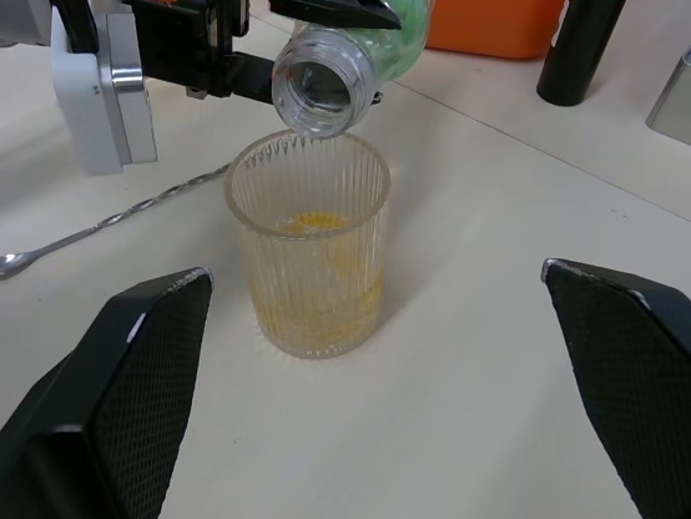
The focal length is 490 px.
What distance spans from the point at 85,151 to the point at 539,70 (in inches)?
15.14

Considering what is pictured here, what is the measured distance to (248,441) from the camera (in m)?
0.223

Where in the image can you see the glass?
[311, 241]

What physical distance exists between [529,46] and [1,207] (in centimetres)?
42.3

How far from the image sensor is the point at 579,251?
29.2 cm

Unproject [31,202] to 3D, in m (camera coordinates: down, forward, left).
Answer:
(-0.038, 0.316, 0.209)

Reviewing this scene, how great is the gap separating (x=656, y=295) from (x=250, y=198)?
0.173 metres

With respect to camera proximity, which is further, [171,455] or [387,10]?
[387,10]

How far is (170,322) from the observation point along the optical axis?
78 millimetres

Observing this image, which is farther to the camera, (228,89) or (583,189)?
(583,189)

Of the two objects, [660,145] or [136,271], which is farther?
[660,145]

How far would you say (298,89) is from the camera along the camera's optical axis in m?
0.193

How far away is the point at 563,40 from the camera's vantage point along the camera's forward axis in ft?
1.155

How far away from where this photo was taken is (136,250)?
291 mm

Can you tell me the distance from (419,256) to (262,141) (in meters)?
0.123

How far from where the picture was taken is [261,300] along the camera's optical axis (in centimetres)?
22.5

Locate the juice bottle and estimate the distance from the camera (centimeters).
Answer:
(364, 36), 19.2 centimeters

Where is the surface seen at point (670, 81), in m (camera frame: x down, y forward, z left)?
(-0.123, 0.338, -0.226)

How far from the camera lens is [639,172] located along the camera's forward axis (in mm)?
336
